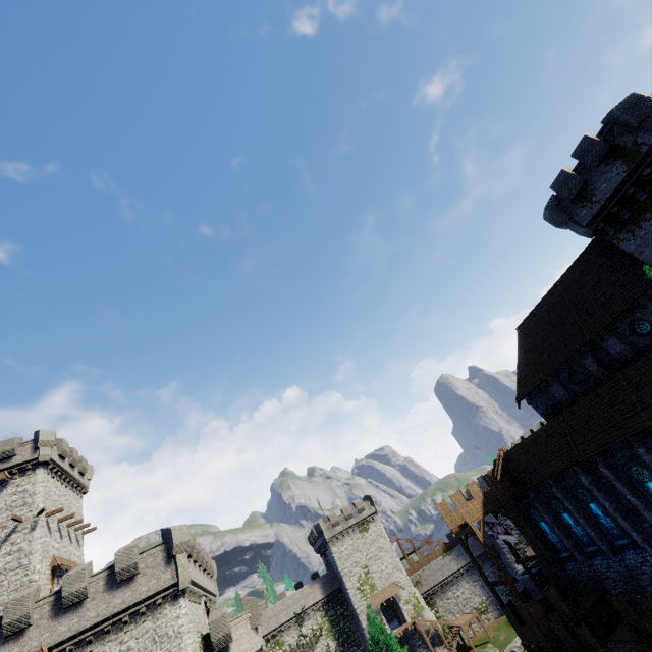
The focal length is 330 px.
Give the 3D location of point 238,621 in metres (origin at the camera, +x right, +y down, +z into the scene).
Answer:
(-6.86, 23.29, 25.66)

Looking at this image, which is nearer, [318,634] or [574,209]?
[574,209]

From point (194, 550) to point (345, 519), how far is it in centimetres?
3392

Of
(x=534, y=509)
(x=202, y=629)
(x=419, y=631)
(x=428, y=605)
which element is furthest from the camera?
(x=428, y=605)

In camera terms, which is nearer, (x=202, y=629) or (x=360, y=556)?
(x=202, y=629)

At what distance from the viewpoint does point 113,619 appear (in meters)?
21.0

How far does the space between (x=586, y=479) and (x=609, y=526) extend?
3.63 meters

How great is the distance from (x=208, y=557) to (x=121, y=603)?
48.1 ft

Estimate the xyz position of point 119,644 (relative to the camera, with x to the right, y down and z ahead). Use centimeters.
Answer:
(-1299, 2005, 2053)

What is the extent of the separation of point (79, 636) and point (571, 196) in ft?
141

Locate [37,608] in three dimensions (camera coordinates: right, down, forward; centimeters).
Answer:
(-1841, 1802, 2078)

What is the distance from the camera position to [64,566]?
1143 inches

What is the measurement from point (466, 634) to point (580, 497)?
35.3 m

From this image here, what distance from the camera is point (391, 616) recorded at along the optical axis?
54281 mm

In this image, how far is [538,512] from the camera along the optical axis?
28.8m

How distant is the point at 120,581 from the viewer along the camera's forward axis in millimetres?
22016

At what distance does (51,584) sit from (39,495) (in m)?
7.34

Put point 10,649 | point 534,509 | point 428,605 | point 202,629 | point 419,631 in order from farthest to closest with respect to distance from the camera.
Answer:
1. point 428,605
2. point 419,631
3. point 534,509
4. point 202,629
5. point 10,649

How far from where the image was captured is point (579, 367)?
2562 centimetres

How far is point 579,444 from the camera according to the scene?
2414cm

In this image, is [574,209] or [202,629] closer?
[574,209]

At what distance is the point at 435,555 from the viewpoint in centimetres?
5525

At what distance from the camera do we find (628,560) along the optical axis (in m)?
22.5
